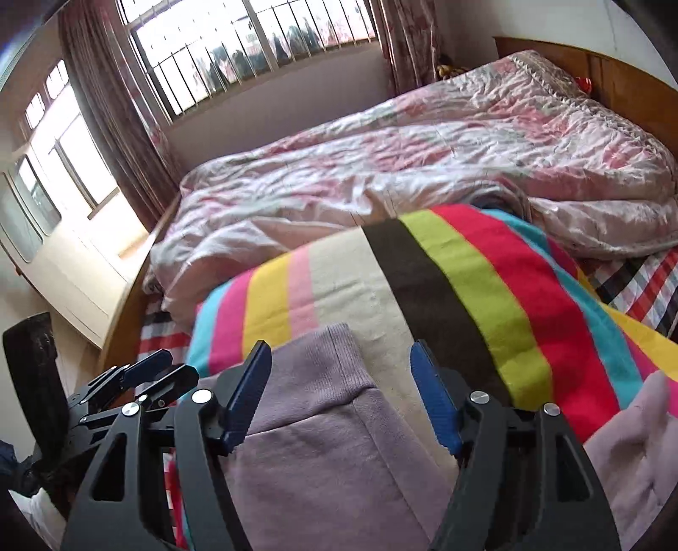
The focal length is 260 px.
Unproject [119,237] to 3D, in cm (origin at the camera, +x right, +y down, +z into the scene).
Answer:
(-254.8, -48.7, 214.5)

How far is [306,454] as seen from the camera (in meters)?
0.133

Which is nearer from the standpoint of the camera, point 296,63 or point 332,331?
point 332,331

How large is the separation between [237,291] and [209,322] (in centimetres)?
4.8

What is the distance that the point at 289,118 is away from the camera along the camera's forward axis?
1.474 m

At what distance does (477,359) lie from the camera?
143mm

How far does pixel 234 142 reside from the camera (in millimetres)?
1482

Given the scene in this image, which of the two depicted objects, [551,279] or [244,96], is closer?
[551,279]

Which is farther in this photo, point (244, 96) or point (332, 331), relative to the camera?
point (244, 96)

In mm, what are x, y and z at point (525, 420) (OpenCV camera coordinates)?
(63, 48, 64)

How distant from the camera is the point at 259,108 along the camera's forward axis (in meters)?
1.387

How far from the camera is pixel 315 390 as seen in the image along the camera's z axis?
0.164 m

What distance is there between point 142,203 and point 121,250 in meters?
1.411

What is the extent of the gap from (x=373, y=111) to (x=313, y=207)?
2.581 feet

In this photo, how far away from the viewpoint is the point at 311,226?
47.9cm

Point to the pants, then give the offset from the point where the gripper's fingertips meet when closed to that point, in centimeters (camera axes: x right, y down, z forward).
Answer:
[322,369], offset (-1.4, 2.5, 4.2)

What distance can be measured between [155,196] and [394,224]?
6.016ft

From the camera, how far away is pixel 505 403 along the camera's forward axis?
0.397ft
